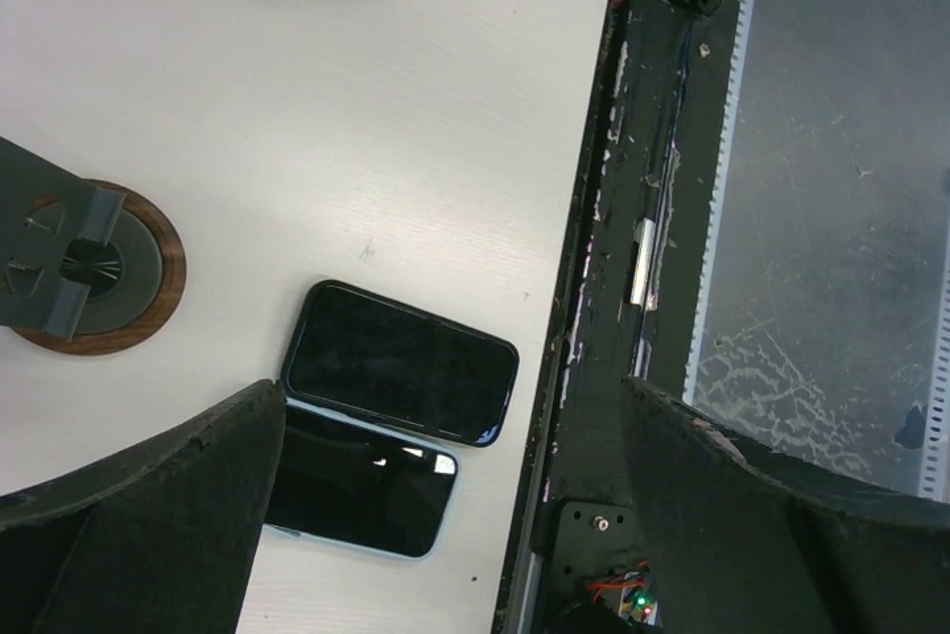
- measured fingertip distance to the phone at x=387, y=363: 215 mm.
